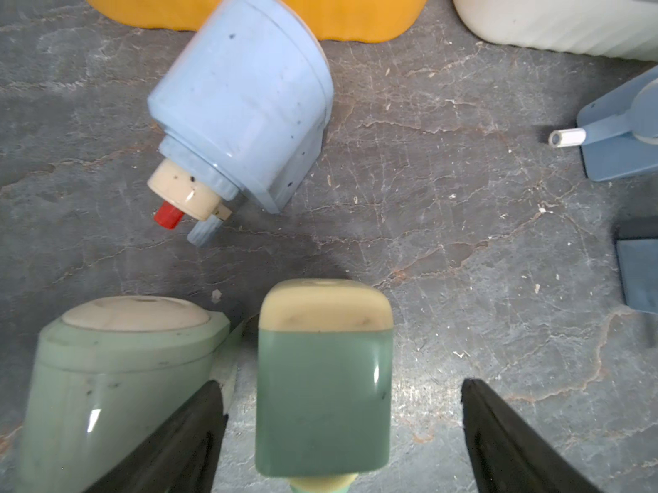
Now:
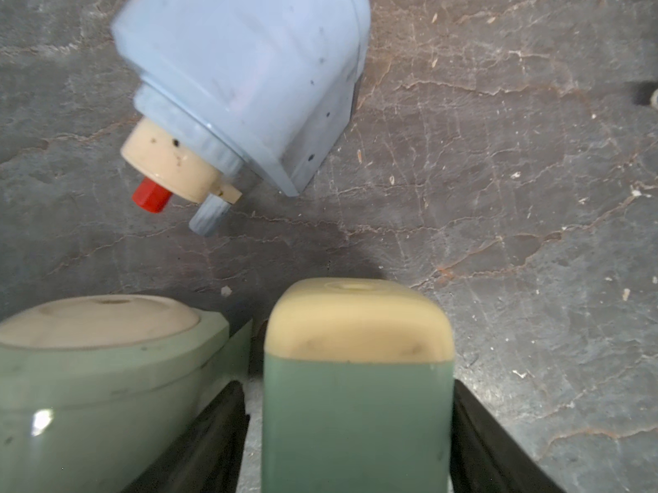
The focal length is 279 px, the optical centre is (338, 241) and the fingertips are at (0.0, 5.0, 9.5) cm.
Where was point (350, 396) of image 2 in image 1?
[320, 355]
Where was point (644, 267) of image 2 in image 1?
[549, 267]
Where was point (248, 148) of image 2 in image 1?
[246, 183]
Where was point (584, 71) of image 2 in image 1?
[502, 116]
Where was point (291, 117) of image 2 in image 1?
[277, 161]
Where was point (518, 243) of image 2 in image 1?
[456, 249]
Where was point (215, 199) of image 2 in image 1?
[212, 217]
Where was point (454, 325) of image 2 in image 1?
[407, 316]
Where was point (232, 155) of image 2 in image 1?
[232, 186]
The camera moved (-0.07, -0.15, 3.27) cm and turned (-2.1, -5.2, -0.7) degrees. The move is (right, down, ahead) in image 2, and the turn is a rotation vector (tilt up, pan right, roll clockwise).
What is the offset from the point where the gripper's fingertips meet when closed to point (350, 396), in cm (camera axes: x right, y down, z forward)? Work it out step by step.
In image 1: (320, 355)
Lens distortion: small
With the camera's turn undone = (320, 355) rotated by (2.1, 5.2, 0.7) degrees = (344, 343)
Parallax in y = 343 - 396 = -53 px
Pixels from centre = 343 - 241 = 102 px
Depth = (focal length · move down - pixels from centre · move ahead) / parallax = (279 · (-0.15) - 102 · 3.27) / (-53) = (-41.85 - 333.54) / (-53) = -375.39 / (-53) = 7.1 cm
Right of the camera ≈ 0.3 cm
Down from the camera ≈ 3.7 cm
From the fingertips = (right, down, depth) - fingertips = (0.3, 3.7, 7.1) - (0.0, 5.0, 9.5) = (0.3, -1.3, -2.4) cm
Is that point where the fingertips would close? no
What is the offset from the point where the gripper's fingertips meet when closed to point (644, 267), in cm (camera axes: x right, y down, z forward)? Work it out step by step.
In image 1: (549, 267)
Lens distortion: small
With the camera's turn undone = (549, 267) rotated by (2.1, 5.2, 0.7) degrees = (591, 261)
Parallax in x = 591 - 644 = -53 px
Pixels from centre = 591 - 338 = 253 px
Depth = (focal length · move right - pixels from centre · move ahead) / parallax = (279 · (-0.07) - 253 · 3.27) / (-53) = (-19.53 - 827.31) / (-53) = -846.84 / (-53) = 16.0 cm
Right of the camera = (x - centre x) · depth / focal length = (644 - 338) · 16.0 / 279 = 17.5 cm
Down from the camera = (y - centre y) · depth / focal length = (267 - 241) · 16.0 / 279 = 1.5 cm
From the fingertips = (right, down, depth) - fingertips = (17.5, 1.5, 16.0) - (0.0, 5.0, 9.5) = (17.5, -3.5, 6.5) cm
Is that point where the fingertips would close? no
